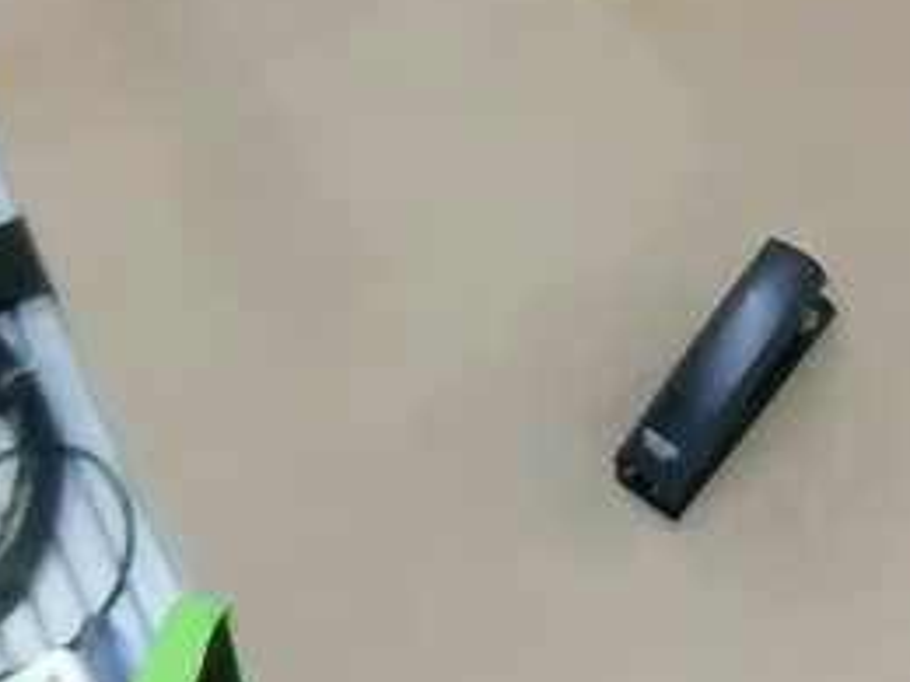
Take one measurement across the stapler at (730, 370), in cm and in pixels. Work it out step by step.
Physical size ≈ 11.8 cm
Opposite edges: (638, 494), (815, 259)
Apparent size = √((815 − 638)² + (494 − 259)²) = 294 px
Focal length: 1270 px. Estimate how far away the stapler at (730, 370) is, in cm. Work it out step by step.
Distance = focal length × physical size / apparent size = 1270 × 11.8 / 294 = 51.0 cm
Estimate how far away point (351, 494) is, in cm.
54.0
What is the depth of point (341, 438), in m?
0.553
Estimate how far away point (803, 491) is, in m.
0.514
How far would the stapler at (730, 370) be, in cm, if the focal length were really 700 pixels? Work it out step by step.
Distance = focal length × physical size / apparent size = 700 × 11.8 / 294 = 28.1 cm
